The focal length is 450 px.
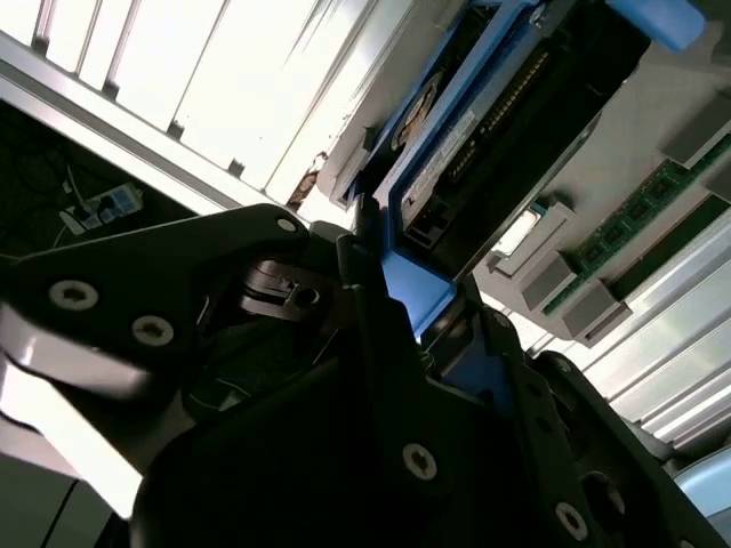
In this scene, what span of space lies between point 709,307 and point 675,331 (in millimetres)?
26

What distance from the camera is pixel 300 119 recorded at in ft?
0.835

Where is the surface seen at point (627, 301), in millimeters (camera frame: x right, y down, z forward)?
(165, 19, 281)

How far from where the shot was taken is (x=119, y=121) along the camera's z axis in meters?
0.261

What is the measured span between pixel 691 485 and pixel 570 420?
1.092 ft

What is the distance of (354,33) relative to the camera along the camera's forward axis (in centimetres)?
23.1

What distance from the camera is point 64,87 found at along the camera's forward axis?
25.1 cm

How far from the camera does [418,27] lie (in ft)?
0.736

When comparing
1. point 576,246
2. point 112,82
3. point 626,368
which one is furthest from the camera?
point 626,368

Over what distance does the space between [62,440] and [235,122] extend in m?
0.223

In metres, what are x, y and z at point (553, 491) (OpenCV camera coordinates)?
(0.031, 0.036, 0.072)

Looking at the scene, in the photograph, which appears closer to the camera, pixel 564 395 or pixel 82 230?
pixel 564 395

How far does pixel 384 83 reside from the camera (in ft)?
0.781

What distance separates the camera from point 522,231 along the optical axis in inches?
10.24

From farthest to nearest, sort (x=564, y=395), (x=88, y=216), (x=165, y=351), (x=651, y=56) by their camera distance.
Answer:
(x=88, y=216) > (x=651, y=56) > (x=564, y=395) > (x=165, y=351)

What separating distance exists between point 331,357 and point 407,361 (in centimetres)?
1.5

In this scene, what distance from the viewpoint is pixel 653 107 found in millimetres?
235

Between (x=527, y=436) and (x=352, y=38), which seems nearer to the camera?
(x=527, y=436)

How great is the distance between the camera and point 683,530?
0.271ft

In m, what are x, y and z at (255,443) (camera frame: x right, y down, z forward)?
(-0.016, 0.025, 0.064)

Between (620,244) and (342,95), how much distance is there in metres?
0.174

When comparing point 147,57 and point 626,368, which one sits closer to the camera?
point 147,57
